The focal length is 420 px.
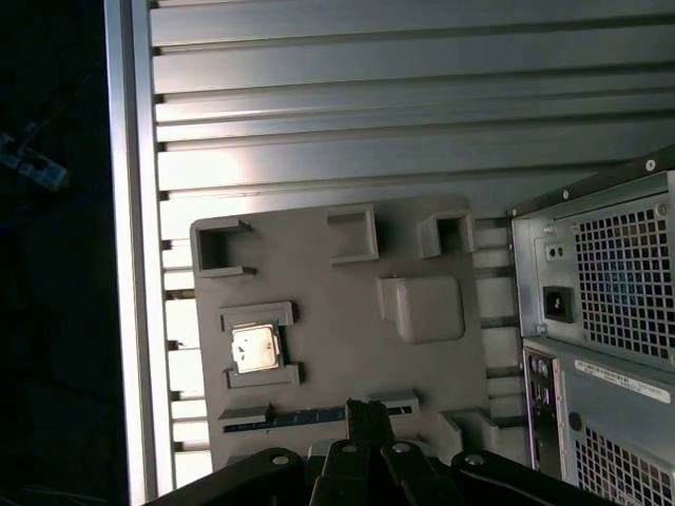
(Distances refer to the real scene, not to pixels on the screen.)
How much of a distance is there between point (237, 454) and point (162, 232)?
0.18m

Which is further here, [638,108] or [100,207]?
[100,207]

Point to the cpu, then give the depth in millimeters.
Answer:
(257, 349), 310 millimeters

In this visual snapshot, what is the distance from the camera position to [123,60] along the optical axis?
336mm

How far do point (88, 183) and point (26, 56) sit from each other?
406 mm

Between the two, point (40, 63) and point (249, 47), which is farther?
point (40, 63)

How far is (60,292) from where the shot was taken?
1.13 m

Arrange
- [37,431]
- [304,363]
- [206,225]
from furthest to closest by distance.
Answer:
[37,431] → [304,363] → [206,225]

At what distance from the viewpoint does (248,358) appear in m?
0.31

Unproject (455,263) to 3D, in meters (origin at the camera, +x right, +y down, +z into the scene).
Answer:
(0.093, 0.003, 0.328)

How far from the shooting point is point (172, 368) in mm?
329

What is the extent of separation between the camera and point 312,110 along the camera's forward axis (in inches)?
13.31

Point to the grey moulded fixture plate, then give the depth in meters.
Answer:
[339,286], 0.325 meters

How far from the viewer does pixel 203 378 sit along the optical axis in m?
0.33

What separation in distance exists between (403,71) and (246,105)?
5.17 inches

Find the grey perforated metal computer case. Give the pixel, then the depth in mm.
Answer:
(601, 305), 246 mm

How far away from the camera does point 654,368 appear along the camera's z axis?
0.670 ft

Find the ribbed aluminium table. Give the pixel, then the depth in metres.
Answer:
(422, 105), 0.339 metres

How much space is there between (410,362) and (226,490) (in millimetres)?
252

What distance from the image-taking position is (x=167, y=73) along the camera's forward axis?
338mm

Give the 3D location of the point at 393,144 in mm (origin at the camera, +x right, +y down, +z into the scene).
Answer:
(46, -92, 337)
